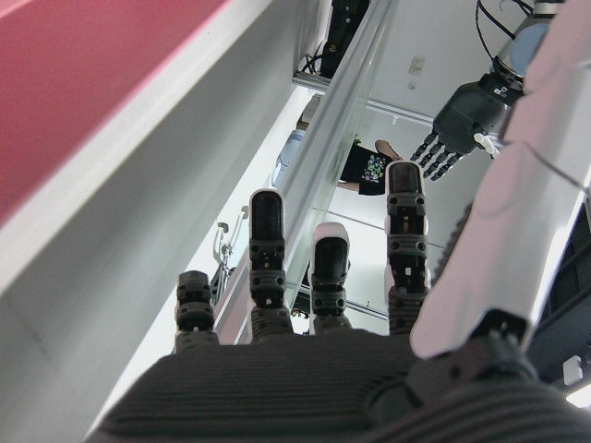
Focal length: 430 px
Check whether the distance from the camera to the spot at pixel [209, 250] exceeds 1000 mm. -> no
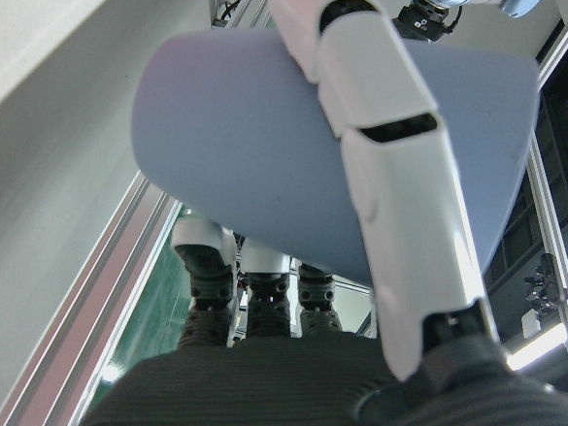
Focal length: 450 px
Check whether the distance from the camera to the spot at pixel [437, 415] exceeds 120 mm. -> no
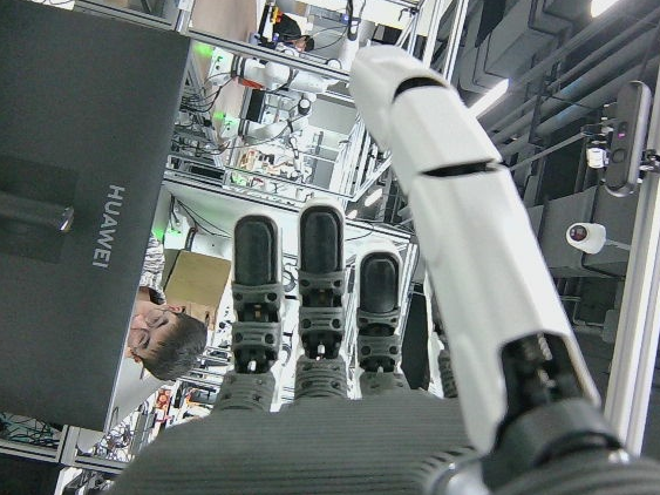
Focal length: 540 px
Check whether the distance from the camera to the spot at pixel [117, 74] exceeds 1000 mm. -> no
